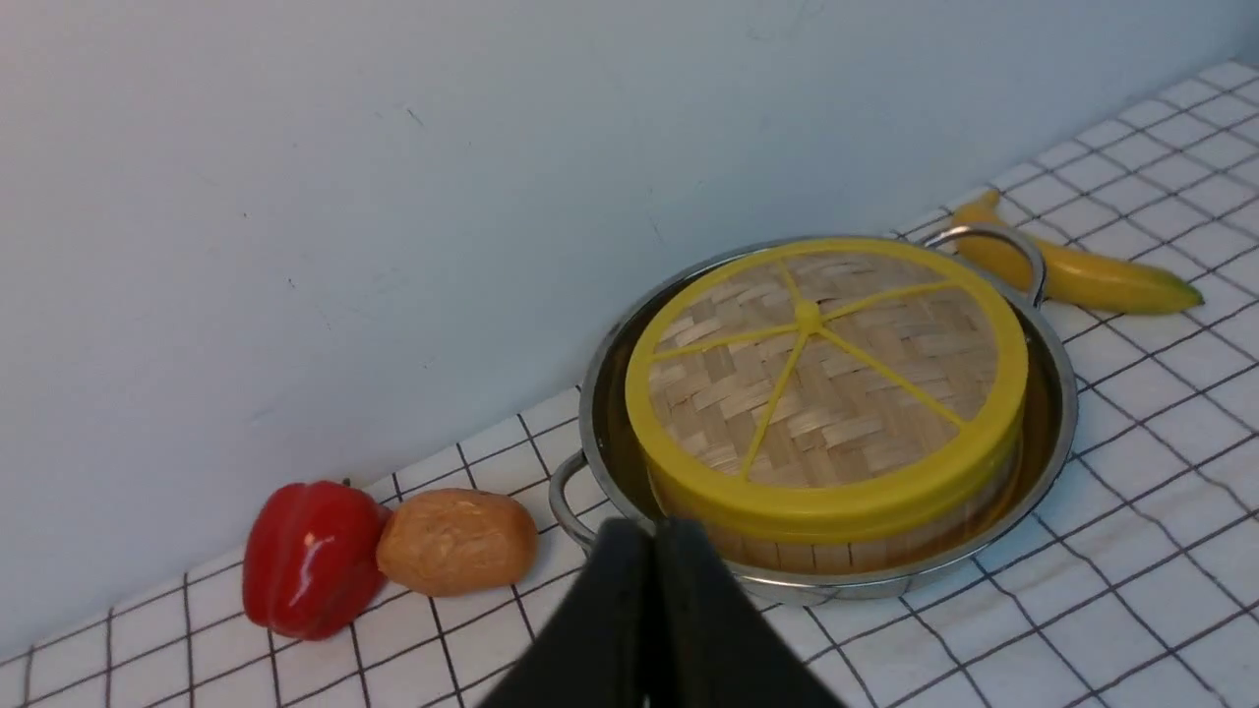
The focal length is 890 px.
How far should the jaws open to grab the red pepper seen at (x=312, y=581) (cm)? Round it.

7 centimeters

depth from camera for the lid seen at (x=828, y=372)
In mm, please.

449 millimeters

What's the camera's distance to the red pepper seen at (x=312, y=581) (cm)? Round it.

49 centimeters

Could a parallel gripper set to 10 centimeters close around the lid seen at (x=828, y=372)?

no

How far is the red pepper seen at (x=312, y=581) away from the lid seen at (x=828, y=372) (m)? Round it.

0.30 meters

